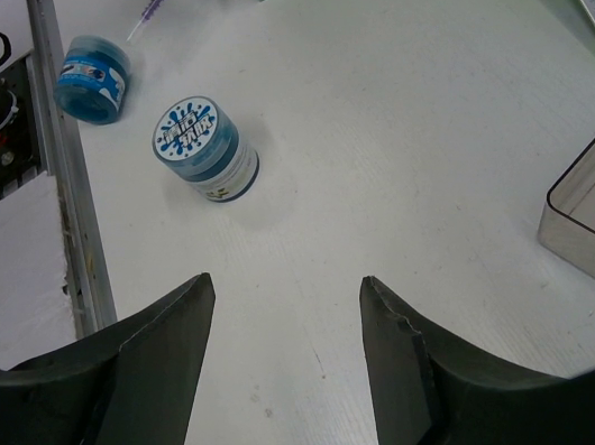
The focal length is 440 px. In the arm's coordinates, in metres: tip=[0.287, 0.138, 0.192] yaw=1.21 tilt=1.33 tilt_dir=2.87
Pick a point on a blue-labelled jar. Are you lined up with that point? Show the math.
Blue-labelled jar: pixel (198, 142)
Where the gripper would land if lowered vertically: (378, 363)
Gap right in the picture: about -0.117 m
Gap up in the picture: about 0.160 m
Picture right, in the arm's axes = (cos(yaw), sin(yaw)) = (cos(1.21), sin(1.21)) = (0.353, 0.936)
Picture up, in the arm's axes = (-sin(yaw), cos(yaw)) = (-0.936, 0.353)
Move = gap right * picture right + gap up * picture up = -0.117 * (0.353, 0.936) + 0.160 * (-0.936, 0.353) = (-0.191, -0.053) m
Target = tip + move = (0.287, 0.138) + (-0.191, -0.053) = (0.096, 0.085) m
Distance to move = sqrt((-0.191)^2 + (-0.053)^2) = 0.198 m
Lined up (within 0.02 m)? 0.198 >= 0.02, so no
